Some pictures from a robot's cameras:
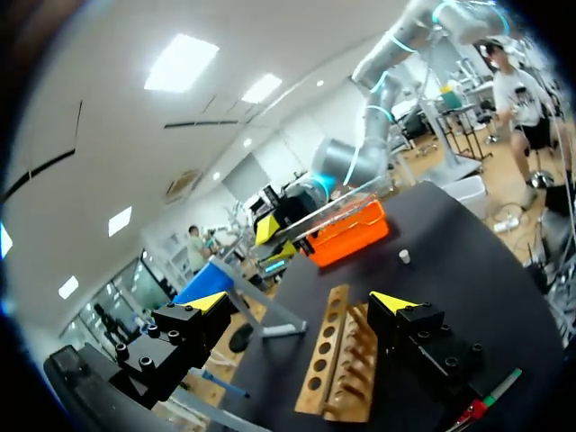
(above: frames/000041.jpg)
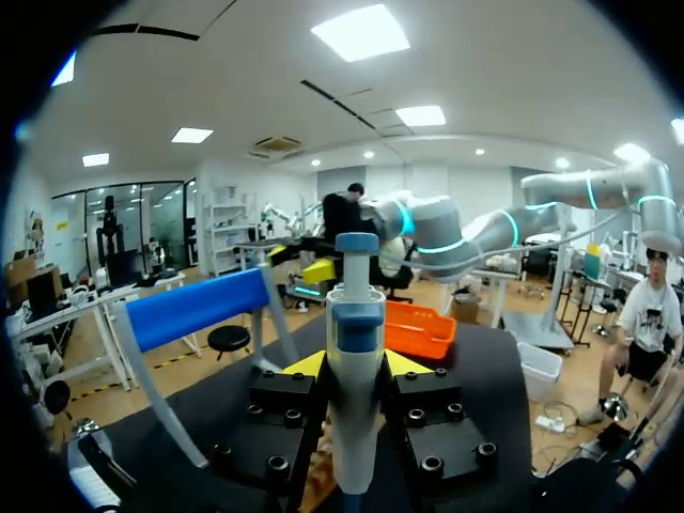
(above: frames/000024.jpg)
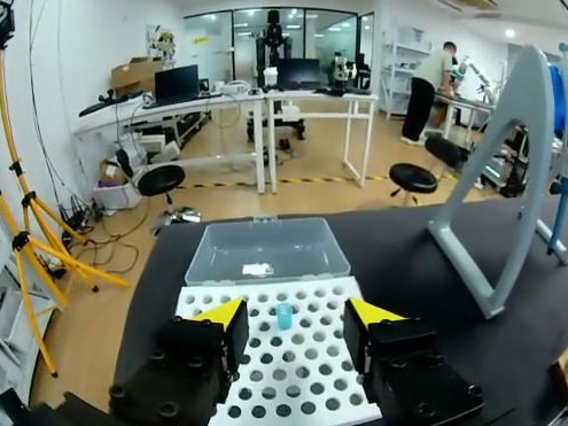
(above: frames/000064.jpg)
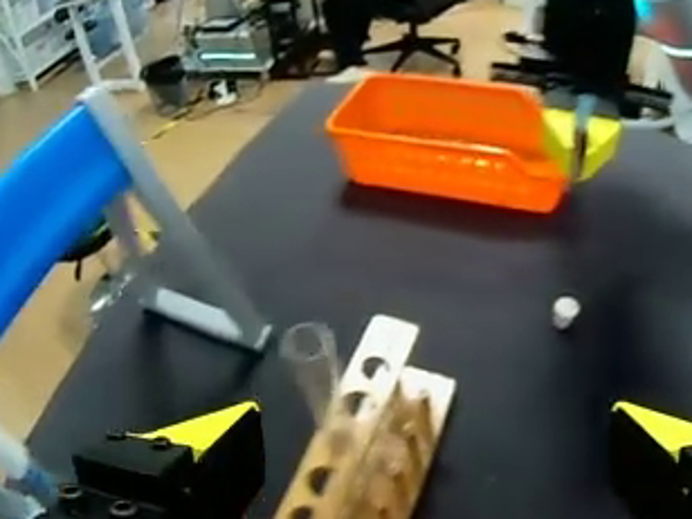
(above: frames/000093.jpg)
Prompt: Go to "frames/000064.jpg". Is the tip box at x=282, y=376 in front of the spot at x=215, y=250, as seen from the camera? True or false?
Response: True

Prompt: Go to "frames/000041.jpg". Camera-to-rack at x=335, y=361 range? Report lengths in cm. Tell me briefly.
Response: I'd estimate 21 cm.

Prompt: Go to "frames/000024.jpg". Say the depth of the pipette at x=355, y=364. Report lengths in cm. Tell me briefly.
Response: Around 9 cm.

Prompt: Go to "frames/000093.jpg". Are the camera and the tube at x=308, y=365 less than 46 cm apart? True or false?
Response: True

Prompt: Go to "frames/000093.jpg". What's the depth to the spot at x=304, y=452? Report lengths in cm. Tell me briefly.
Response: Depth: 38 cm.

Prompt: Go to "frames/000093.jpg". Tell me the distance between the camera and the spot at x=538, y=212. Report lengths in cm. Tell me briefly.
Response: I'd say 53 cm.

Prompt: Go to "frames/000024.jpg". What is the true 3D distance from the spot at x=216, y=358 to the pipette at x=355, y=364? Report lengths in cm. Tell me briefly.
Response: Around 205 cm, point to point.

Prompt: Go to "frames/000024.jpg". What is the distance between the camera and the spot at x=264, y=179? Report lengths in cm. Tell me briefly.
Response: 505 cm or so.

